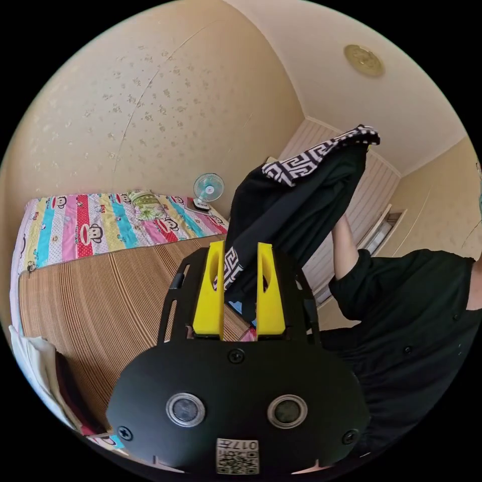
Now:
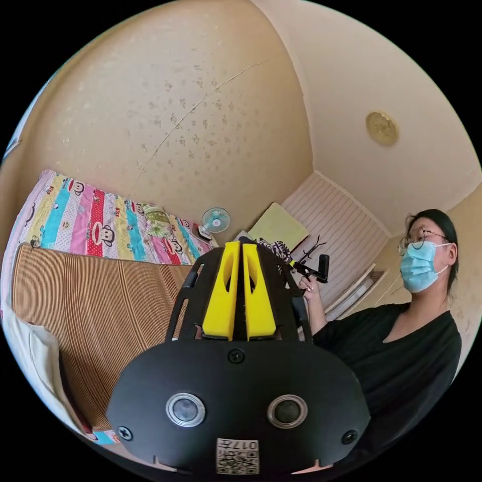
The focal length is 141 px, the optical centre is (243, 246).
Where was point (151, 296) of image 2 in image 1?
[148, 280]
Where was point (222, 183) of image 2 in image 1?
[206, 147]
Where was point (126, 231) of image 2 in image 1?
[114, 223]
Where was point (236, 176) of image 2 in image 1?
[219, 137]
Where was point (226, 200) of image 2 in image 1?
[216, 165]
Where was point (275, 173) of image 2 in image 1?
[262, 125]
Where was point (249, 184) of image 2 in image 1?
[236, 142]
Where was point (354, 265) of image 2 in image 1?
[368, 210]
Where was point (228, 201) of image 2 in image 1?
[218, 165]
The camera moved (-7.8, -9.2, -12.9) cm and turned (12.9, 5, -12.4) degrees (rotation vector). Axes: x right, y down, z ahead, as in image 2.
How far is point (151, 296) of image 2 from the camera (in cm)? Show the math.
Match in image 1: (148, 280)
Lens distortion: too large to triangulate
Depth by eye ~ 69.4 cm
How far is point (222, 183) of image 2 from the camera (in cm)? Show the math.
Match in image 1: (206, 147)
Lens distortion: too large to triangulate
Depth by eye ~ 176.4 cm
